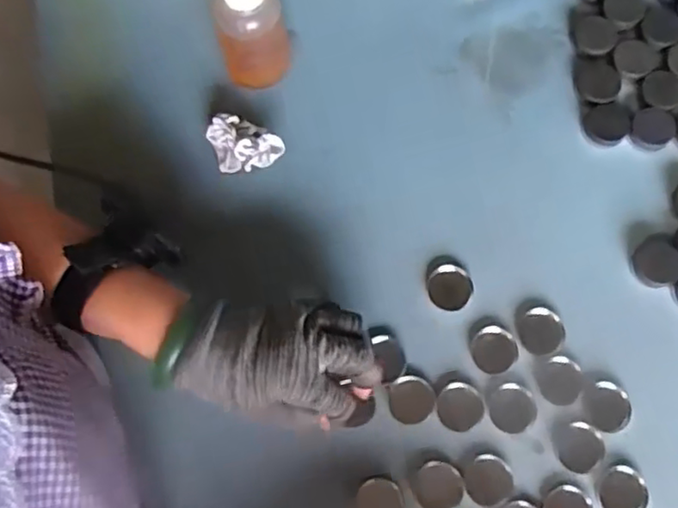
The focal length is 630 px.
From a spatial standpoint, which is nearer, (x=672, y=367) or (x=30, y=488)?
(x=30, y=488)

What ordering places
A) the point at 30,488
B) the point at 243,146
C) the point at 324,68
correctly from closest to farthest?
the point at 30,488 < the point at 243,146 < the point at 324,68

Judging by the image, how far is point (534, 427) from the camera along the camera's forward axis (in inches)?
17.37

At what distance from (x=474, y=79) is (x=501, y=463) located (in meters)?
0.30

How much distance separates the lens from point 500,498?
428 mm

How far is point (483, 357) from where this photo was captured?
0.46 m

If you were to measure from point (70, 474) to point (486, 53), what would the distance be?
42.7 cm

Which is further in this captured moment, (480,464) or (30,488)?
(480,464)

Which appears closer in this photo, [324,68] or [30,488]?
[30,488]

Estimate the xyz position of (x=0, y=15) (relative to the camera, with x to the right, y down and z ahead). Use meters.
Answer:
(-0.655, -0.461, 1.231)

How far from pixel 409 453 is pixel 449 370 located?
6.6 cm

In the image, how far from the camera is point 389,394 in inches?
17.69

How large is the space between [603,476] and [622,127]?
0.27 meters

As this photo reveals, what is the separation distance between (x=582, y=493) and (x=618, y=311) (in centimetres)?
13.3

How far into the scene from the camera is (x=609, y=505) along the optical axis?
0.43 meters

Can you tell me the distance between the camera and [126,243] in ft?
1.37

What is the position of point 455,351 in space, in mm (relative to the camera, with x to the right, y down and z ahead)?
(87, 72, 461)

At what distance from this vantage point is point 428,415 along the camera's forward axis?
1.452 ft

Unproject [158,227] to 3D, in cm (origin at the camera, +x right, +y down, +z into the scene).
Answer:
(-12.3, -1.8, 42.9)

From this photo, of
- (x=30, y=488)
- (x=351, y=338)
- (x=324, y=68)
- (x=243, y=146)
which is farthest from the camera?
(x=324, y=68)

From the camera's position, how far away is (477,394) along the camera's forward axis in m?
0.45

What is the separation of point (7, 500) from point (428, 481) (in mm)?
272

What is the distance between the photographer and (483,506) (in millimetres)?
428
